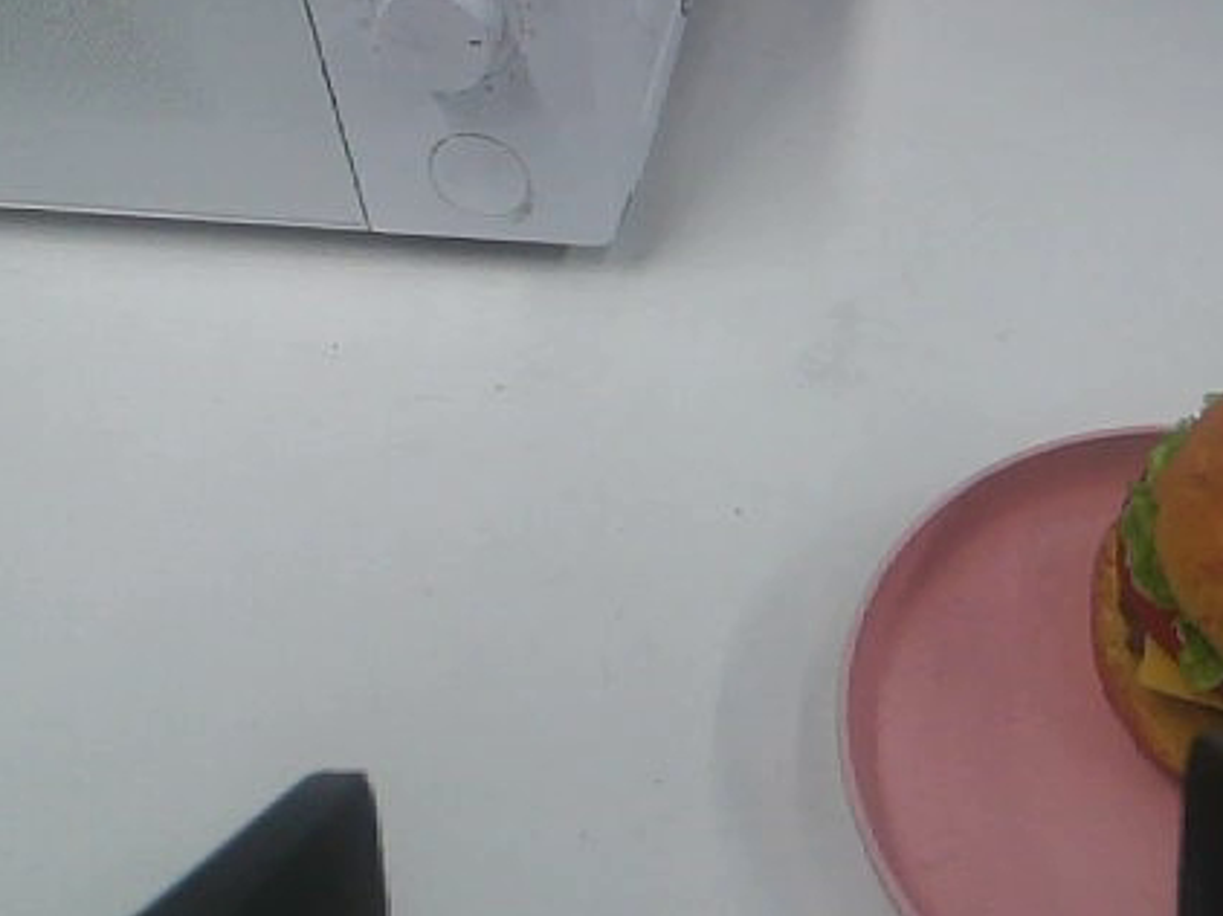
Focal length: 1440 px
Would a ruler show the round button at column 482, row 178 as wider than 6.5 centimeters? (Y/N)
N.
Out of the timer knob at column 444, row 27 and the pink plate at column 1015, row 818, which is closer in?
The pink plate.
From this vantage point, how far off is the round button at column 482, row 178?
0.516 meters.
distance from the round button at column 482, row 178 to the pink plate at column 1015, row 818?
0.288 meters.
